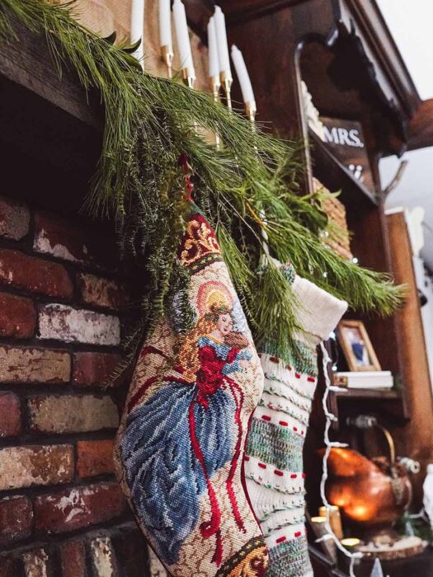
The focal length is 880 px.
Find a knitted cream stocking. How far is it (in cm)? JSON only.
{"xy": [286, 431], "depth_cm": 143.0}
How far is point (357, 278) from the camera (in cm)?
169.9
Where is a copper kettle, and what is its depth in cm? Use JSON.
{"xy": [368, 486], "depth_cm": 201.9}
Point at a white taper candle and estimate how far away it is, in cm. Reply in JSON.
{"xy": [222, 43], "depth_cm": 170.6}
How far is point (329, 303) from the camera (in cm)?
150.2
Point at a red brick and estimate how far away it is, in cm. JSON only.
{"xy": [78, 507], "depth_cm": 134.5}
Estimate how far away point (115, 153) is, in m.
1.222
